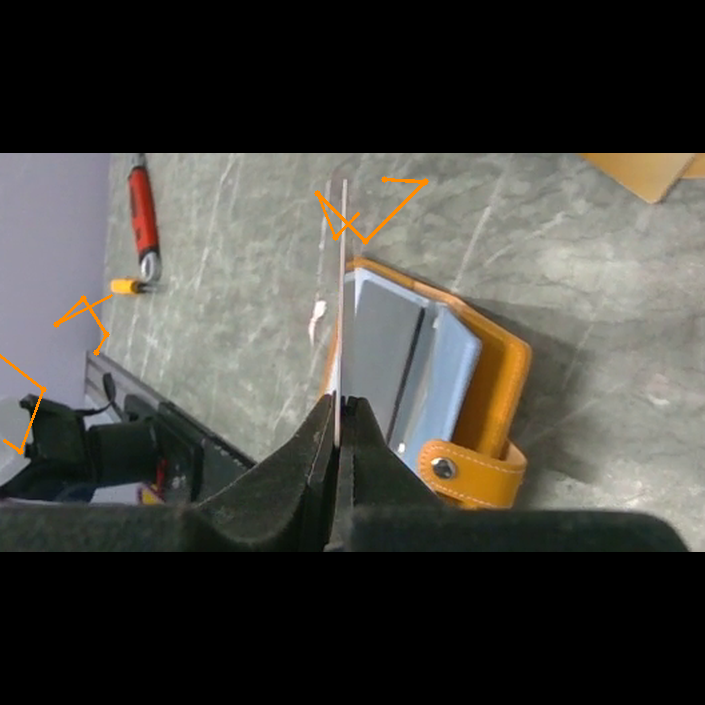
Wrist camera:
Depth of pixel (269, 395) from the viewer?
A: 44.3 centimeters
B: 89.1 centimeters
A
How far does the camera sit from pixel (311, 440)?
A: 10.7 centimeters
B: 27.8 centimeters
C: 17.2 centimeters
A
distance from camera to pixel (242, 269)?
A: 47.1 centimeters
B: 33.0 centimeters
A
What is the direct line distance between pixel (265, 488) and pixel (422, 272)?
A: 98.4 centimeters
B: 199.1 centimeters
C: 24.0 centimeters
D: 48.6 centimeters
C
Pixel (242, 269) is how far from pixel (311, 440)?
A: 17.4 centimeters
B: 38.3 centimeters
B
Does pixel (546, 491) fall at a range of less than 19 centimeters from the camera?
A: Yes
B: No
B
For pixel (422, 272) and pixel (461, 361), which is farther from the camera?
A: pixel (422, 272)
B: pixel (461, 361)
A
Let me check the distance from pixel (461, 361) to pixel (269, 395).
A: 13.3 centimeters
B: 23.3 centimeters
B
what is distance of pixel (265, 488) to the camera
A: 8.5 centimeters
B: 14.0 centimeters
A
